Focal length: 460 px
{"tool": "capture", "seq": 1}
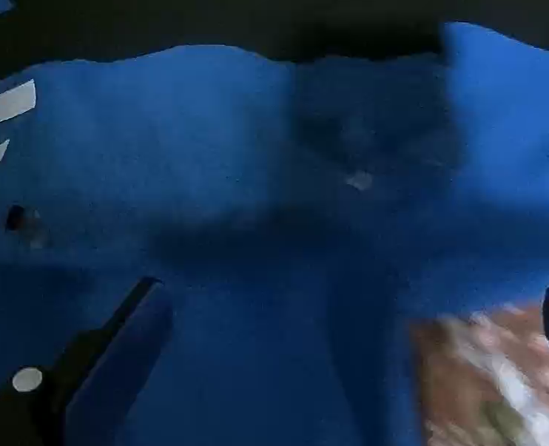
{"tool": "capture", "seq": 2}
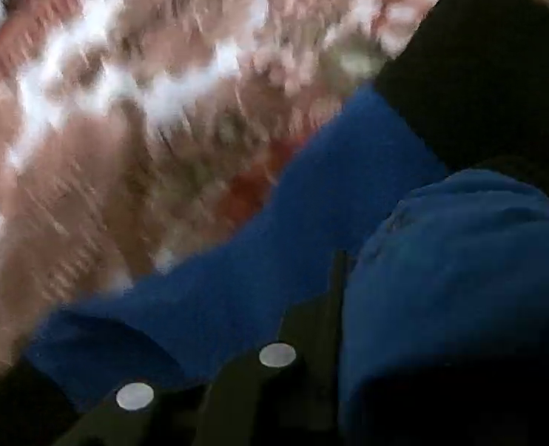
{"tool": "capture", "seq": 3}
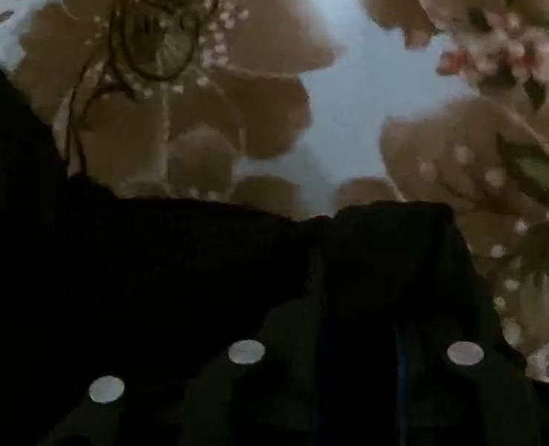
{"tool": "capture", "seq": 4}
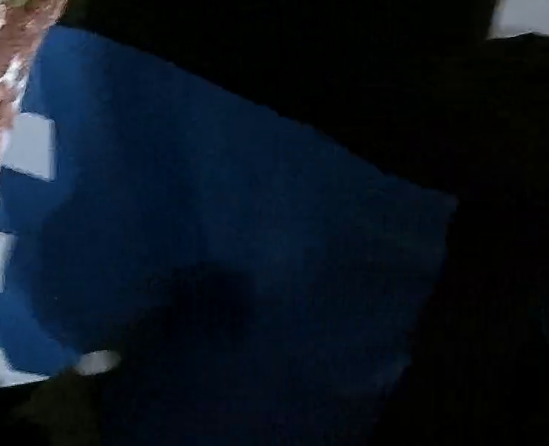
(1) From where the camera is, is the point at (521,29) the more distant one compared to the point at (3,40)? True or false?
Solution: False
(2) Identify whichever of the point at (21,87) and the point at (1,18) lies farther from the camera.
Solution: The point at (1,18)
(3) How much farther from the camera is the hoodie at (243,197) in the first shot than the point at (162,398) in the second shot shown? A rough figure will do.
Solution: 137mm
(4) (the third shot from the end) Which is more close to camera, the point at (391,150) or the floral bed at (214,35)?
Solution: The point at (391,150)
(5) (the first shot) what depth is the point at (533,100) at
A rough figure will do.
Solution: About 207mm
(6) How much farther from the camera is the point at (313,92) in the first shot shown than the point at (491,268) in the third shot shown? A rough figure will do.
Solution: 64mm
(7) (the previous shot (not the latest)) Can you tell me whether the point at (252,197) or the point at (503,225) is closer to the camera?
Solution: The point at (503,225)
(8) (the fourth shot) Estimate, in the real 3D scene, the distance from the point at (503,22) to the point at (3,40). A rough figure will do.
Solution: About 843mm
